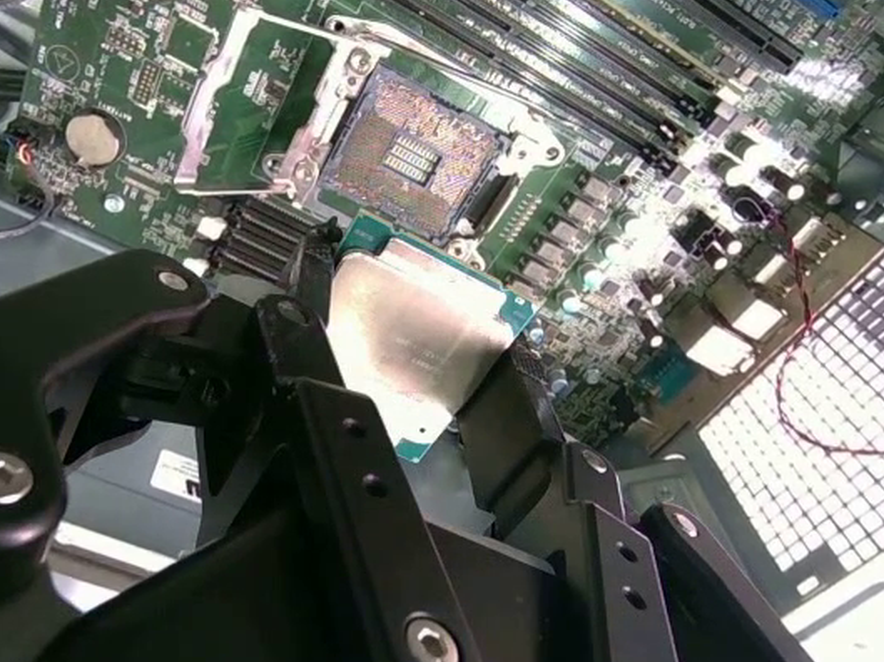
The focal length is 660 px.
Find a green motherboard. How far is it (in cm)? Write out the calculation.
Location: (590, 129)
Edge pixels: (62, 202), (843, 202)
Size in pixels = 843 − 62 = 781 px
Physical size ≈ 31.2 cm
Depth = focal length × physical size / size in pixels = 660 × 31.2 / 781 = 26.4 cm
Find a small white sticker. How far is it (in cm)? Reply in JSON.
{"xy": [174, 475], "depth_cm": 20.8}
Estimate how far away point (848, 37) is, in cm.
23.1
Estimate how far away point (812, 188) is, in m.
0.260
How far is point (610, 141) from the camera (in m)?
0.254
